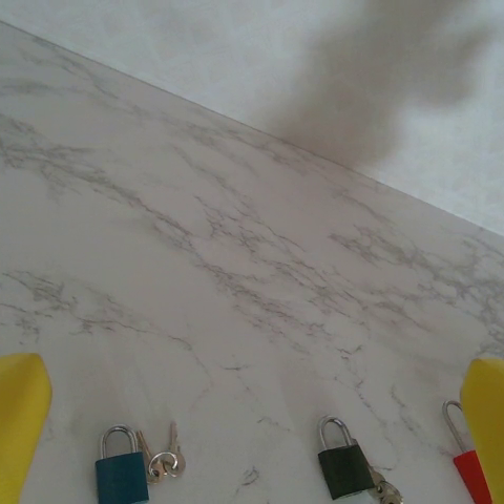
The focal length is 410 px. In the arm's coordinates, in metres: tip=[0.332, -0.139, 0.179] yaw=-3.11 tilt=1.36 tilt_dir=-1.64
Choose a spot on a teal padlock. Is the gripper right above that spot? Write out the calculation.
Teal padlock: pixel (122, 470)
Where the gripper would land: below the picture
Offset right in the picture ≈ -0.002 m
Offset up in the picture ≈ 0.026 m
Picture right, in the arm's axes = (cos(yaw), sin(yaw)) = (cos(-3.11), sin(-3.11)) = (-1.000, -0.032)
Picture up, in the arm's axes = (-sin(yaw), cos(yaw)) = (0.032, -1.000)
Move = offset right × picture right + offset up × picture up = -0.002 × (-1.000, -0.032) + 0.026 × (0.032, -1.000) = (0.003, -0.026) m
New position = tip + move = (0.332, -0.139) + (0.003, -0.026) = (0.335, -0.165) m
Length of the move = √(0.003² + (-0.026)²) = 0.026 m
Lined up (within 0.02 m)? 0.026 ≥ 0.02, so no
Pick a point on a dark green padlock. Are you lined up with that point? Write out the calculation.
Dark green padlock: pixel (347, 464)
Where the gripper would land: below the picture
Offset right in the picture ≈ 0.138 m
Offset up in the picture ≈ 0.051 m
Picture right, in the arm's axes = (cos(yaw), sin(yaw)) = (cos(-3.11), sin(-3.11)) = (-1.000, -0.032)
Picture up, in the arm's axes = (-sin(yaw), cos(yaw)) = (0.032, -1.000)
Move = offset right × picture right + offset up × picture up = 0.138 × (-1.000, -0.032) + 0.051 × (0.032, -1.000) = (-0.136, -0.055) m
New position = tip + move = (0.332, -0.139) + (-0.136, -0.055) = (0.196, -0.194) m
Length of the move = √((-0.136)² + (-0.055)²) = 0.147 m
Lined up (within 0.02 m)? 0.147 ≥ 0.02, so no
